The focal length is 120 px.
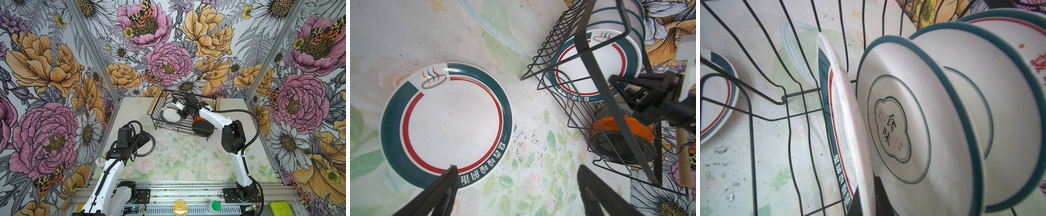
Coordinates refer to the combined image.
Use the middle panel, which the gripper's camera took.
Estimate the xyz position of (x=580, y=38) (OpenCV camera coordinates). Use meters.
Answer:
(0.074, -0.073, 0.144)

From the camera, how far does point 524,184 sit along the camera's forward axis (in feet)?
0.860

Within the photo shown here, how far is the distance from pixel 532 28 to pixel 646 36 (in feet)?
1.503

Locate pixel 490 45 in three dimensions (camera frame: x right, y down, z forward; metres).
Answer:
(-0.058, -0.113, 0.250)

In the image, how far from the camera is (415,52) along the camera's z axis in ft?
0.592

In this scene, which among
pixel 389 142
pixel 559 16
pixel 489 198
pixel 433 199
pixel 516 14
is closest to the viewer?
pixel 433 199

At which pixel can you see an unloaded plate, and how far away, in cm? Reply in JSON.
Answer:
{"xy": [447, 123], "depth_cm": 19.2}

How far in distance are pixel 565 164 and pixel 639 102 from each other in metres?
0.219

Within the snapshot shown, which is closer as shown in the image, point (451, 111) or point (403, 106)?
point (403, 106)

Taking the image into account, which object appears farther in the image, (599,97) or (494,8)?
(599,97)

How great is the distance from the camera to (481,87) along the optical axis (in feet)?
0.726

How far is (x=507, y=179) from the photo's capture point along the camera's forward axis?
24.2 cm

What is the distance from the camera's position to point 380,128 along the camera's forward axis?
14.0 centimetres

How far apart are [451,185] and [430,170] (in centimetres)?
11.8

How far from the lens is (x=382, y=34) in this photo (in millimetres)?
162

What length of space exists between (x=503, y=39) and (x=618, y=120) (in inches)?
10.34

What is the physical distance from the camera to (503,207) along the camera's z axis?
0.230m

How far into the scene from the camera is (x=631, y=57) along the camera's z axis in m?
0.234
